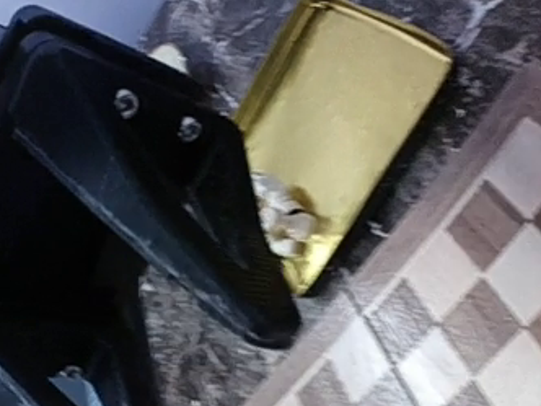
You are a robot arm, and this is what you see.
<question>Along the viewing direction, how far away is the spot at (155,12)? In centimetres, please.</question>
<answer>76.9cm</answer>
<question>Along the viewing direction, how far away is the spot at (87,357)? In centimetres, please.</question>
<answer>15.7cm</answer>
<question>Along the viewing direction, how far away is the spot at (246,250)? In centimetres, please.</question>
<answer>12.2cm</answer>
